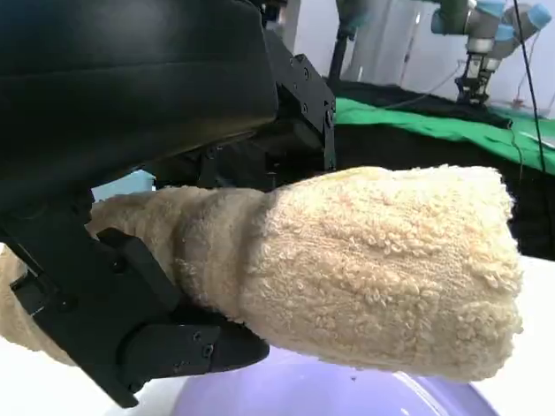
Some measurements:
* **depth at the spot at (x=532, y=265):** 43 cm.
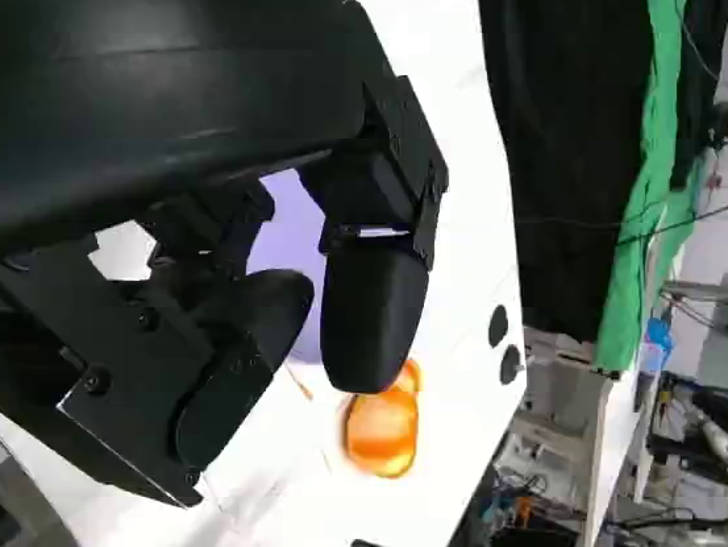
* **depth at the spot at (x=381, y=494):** 48 cm.
